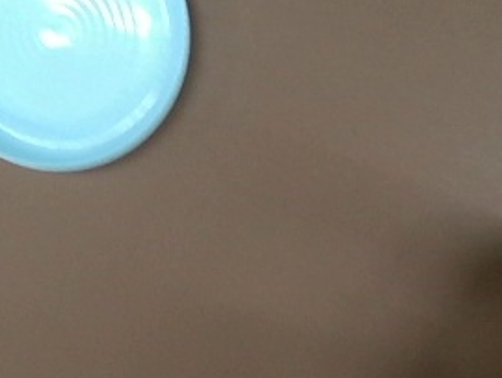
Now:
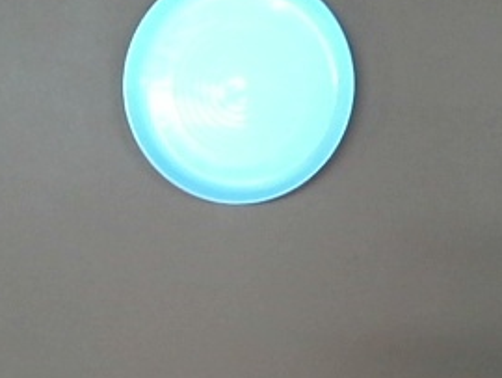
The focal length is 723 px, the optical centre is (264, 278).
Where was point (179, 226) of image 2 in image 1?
out of view
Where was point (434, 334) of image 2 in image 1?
[193, 367]
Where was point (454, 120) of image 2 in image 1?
[279, 151]
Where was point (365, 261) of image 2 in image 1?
[141, 270]
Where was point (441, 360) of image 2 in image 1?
out of view
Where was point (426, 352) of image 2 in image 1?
out of view
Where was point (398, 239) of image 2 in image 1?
[184, 258]
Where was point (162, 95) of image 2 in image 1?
out of view
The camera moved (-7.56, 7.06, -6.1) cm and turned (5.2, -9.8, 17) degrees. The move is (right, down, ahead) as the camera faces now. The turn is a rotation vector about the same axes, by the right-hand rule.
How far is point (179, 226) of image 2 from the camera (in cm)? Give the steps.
Match in image 1: out of view, so can't triangulate
Depth ≈ 61.4 cm
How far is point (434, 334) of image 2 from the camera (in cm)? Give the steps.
Match in image 1: (193, 367)
Lens distortion: small
Corrected for the turn = (193, 367) rotated by (-5.2, 9.8, -17) degrees = (355, 433)
Shift in y = 433 − 334 = 99 px
Pixels from centre = 433 − 278 = 155 px
Depth = (focal length × move down − pixels from centre × move ahead) ÷ shift = (723 × 7.06 − 155 × (-6.1)) ÷ 99 = (5104.38 − (-945.5)) ÷ 99 = 6049.88 ÷ 99 = 61.1 cm
